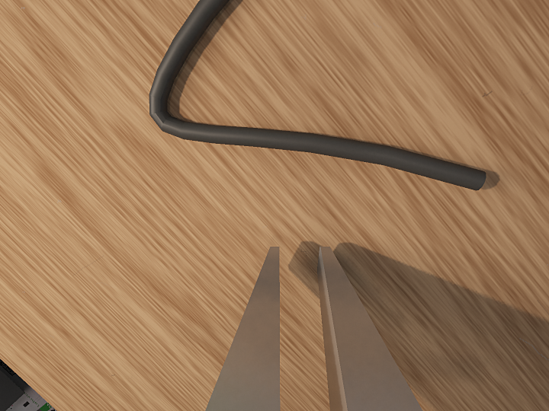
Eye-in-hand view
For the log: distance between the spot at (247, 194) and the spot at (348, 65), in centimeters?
5.8 centimeters

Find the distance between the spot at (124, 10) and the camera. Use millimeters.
113 millimeters

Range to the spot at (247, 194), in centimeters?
12.6 centimeters

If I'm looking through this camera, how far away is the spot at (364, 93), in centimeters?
10.6 centimeters

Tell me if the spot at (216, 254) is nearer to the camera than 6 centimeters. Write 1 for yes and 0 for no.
0

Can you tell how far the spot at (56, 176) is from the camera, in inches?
5.6 inches

